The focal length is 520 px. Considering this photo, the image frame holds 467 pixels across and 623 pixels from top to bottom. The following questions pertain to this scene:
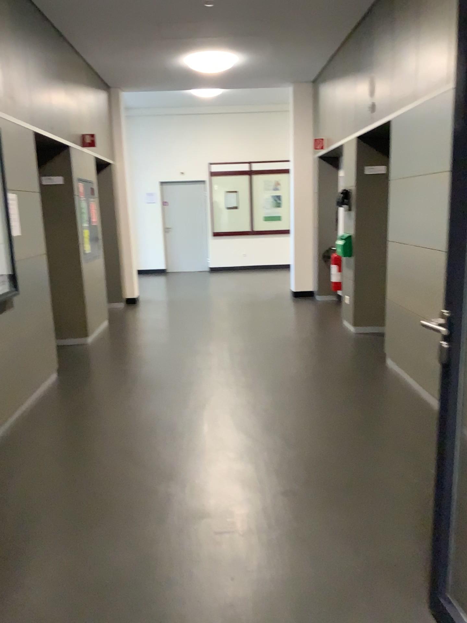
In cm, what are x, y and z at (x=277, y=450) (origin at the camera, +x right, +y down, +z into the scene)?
(25, 83, 307)

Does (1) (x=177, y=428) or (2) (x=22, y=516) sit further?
(1) (x=177, y=428)

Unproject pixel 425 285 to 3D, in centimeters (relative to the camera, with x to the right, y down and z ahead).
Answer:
(132, -17, 358)

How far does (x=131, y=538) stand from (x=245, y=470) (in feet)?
2.55

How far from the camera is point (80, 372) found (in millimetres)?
4613

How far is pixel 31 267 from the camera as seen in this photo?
13.3 ft

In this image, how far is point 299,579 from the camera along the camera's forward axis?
200 cm

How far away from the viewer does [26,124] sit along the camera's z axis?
4156 mm

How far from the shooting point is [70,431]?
3.42m

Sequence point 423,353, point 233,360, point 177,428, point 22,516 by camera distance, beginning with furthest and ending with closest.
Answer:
point 233,360, point 423,353, point 177,428, point 22,516

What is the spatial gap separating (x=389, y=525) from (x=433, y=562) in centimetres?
56

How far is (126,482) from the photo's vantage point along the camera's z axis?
2752mm

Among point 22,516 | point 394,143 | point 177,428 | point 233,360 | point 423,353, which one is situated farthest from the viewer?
point 233,360

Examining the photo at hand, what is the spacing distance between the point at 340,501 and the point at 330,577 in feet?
1.76

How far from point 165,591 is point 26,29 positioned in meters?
3.98

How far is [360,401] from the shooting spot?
378cm

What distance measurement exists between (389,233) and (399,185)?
44 centimetres

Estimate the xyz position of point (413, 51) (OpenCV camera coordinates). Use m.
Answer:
(1.28, -1.84, 3.69)

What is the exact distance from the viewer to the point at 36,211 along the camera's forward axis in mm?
4082

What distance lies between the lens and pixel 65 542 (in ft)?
7.44

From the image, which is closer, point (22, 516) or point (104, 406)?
point (22, 516)

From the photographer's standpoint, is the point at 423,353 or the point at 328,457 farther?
the point at 423,353

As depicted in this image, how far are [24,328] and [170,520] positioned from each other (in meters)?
2.15
